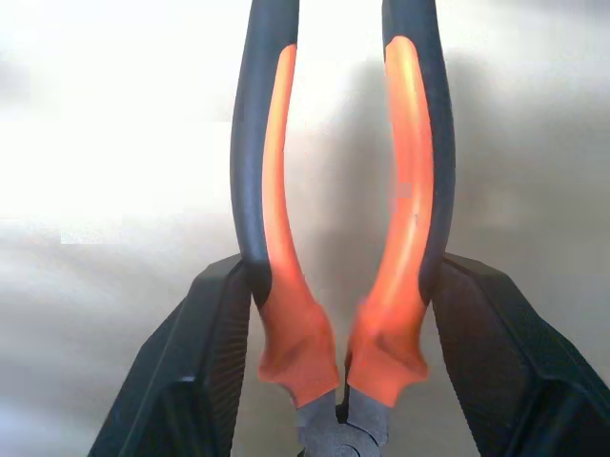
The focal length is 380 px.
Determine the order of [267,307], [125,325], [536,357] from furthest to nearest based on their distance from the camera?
1. [125,325]
2. [267,307]
3. [536,357]

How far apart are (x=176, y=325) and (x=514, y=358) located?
2.28 inches

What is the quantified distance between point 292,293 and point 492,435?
0.149 ft

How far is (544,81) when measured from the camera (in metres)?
0.151

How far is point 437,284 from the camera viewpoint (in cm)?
8.3

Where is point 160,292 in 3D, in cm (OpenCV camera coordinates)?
(-4.9, 2.3, 13.1)

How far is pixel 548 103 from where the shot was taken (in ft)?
0.487

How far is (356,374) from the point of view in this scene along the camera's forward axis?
84 millimetres

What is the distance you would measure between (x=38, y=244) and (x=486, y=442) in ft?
0.490

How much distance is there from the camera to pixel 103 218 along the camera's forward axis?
0.138 m

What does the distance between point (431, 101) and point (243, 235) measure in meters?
0.047

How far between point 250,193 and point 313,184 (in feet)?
0.211

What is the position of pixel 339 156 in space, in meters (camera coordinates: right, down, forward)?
(0.015, -0.027, 0.141)

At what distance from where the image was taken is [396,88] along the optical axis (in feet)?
0.258

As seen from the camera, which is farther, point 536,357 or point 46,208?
point 46,208

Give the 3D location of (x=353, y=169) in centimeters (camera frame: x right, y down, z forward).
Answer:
(1.9, -2.2, 14.0)

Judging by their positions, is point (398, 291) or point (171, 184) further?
point (171, 184)

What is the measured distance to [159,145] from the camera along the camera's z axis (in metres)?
0.147

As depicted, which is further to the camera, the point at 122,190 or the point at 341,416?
the point at 122,190

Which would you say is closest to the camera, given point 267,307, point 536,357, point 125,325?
point 536,357

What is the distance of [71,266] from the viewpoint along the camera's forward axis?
0.133 m

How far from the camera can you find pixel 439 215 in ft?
0.257

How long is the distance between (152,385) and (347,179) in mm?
100
